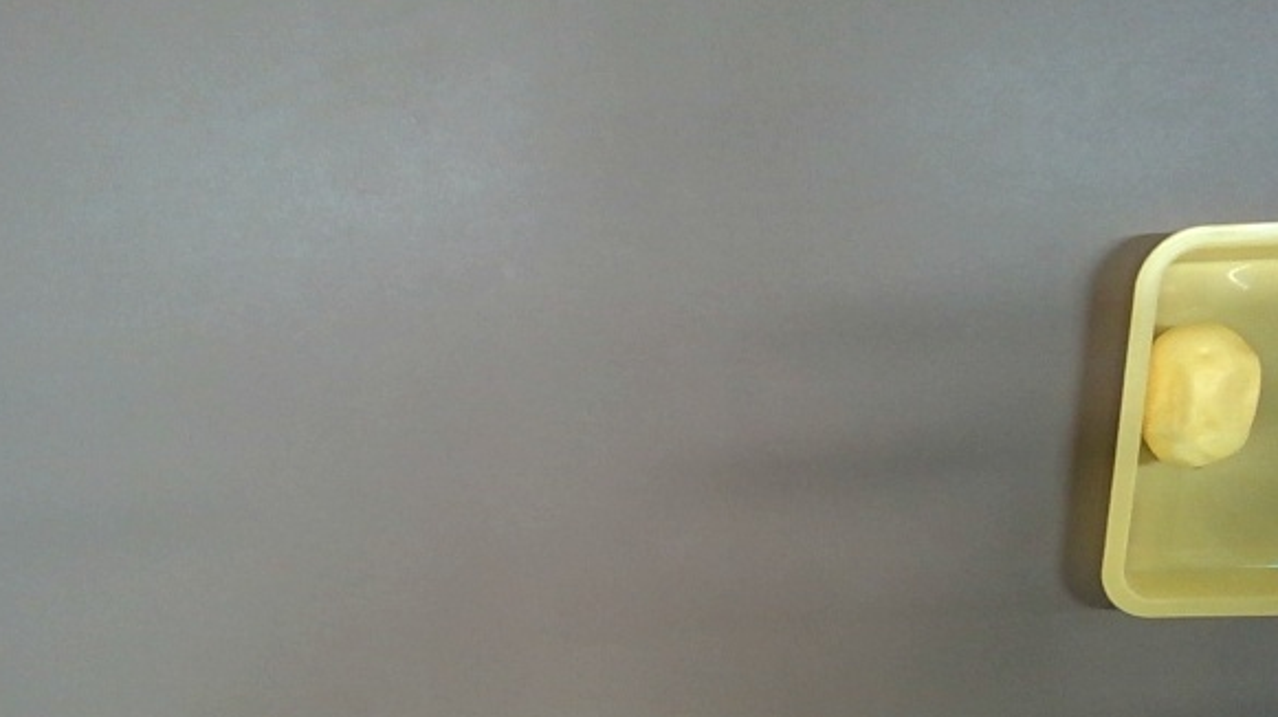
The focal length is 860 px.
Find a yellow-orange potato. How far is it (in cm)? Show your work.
Location: (1199, 390)
Edge pixels: (1193, 467), (1211, 323)
Size in pixels = sqrt((1211 - 1193)^2 + (467 - 323)^2) = 145 px
Real size ≈ 8.9 cm
Distance from the camera = focal length * real size / size in pixels = 860 * 8.9 / 145 = 52.8 cm
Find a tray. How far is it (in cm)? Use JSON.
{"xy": [1195, 564], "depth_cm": 58.5}
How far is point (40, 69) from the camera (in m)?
0.560
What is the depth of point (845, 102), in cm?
52.9
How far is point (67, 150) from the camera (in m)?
0.572
